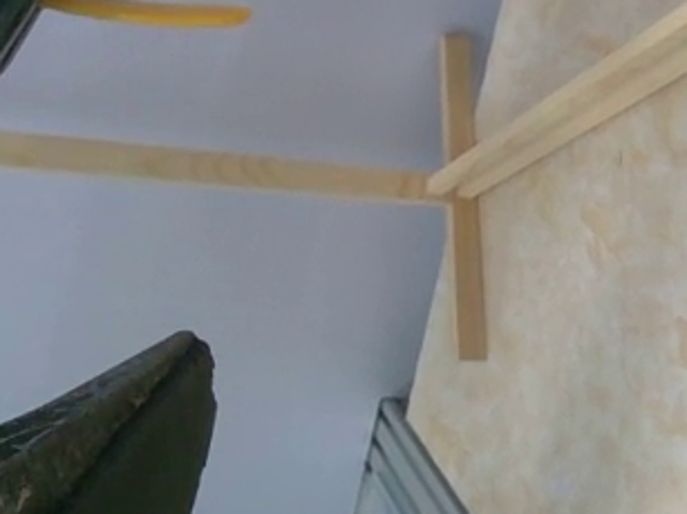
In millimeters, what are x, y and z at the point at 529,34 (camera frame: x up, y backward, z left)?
(168, -713, -141)

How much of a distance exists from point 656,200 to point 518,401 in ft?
0.69

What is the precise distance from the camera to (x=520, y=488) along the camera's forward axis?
69.1 cm

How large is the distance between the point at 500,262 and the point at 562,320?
10.0cm

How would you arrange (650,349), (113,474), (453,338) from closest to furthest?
(113,474), (650,349), (453,338)

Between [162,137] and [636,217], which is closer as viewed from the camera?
[636,217]

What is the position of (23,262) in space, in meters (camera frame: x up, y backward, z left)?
(-0.003, -0.785, 0.236)

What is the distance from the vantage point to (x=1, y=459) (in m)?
0.10

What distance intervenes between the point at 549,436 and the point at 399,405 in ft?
0.89

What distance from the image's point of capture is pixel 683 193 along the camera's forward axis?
1.751 feet

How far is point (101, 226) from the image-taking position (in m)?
0.79

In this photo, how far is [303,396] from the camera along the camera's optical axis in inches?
35.68

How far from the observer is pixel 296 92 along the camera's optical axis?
79.2 cm

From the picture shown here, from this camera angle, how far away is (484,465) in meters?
0.75

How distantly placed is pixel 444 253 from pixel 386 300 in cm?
10.8

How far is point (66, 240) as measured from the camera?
30.98 inches

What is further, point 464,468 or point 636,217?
point 464,468

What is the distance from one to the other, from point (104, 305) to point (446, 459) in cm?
30.2

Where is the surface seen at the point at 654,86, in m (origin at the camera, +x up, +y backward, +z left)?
(0.102, -0.551, -0.185)

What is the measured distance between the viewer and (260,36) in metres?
0.77

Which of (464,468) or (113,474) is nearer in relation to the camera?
(113,474)

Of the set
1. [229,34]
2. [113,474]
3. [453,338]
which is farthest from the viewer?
[453,338]

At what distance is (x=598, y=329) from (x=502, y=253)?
0.14 m
